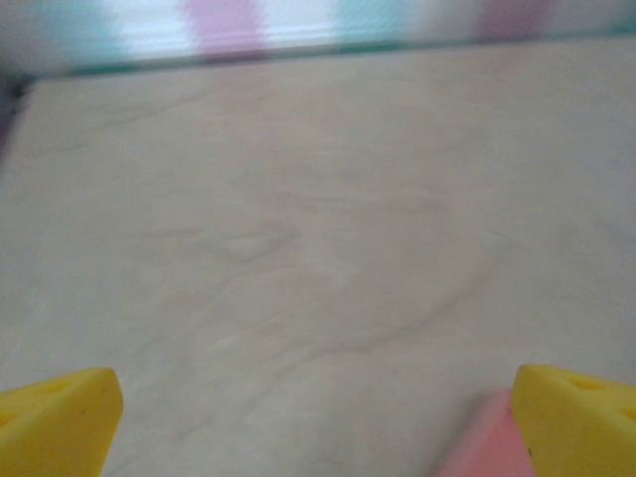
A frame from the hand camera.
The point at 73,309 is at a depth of 35.4cm.
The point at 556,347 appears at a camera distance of 31.8cm.
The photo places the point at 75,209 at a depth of 40.3cm.
